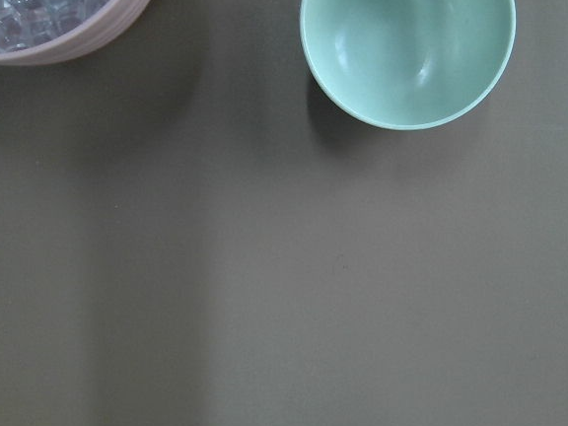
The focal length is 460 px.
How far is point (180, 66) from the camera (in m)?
0.340
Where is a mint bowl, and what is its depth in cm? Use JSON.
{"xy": [407, 45], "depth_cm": 33.8}
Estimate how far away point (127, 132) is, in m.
0.342
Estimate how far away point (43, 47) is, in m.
0.245
